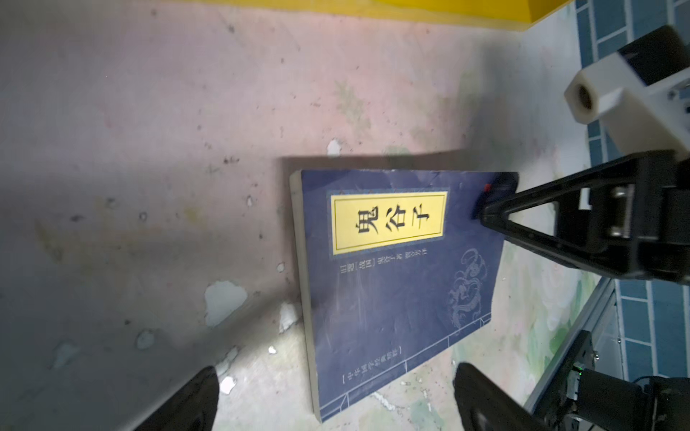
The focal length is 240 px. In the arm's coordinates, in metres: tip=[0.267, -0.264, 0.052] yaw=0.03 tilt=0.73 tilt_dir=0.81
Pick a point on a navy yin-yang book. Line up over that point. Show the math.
Navy yin-yang book: at (399, 258)
Going straight down, the gripper lands at: (288, 338)
Offset right in the image ~ 0.059 m
Offset up in the image ~ 0.038 m
Image right, in the arm's axes = (cos(yaw), sin(yaw)) = (cos(0.03), sin(0.03)) = (1.000, 0.030)
Image up, in the arm's axes = (-sin(yaw), cos(yaw)) = (-0.030, 1.000)
Move = offset right * image right + offset up * image up = 0.059 * (1.000, 0.030) + 0.038 * (-0.030, 1.000) = (0.058, 0.040) m
Goal = tip + move = (0.267, -0.264) + (0.058, 0.040) = (0.325, -0.224) m
Distance to move = sqrt(0.058**2 + 0.040**2) = 0.070 m
Already lined up (within 0.02 m)? 0.070 >= 0.02, so no
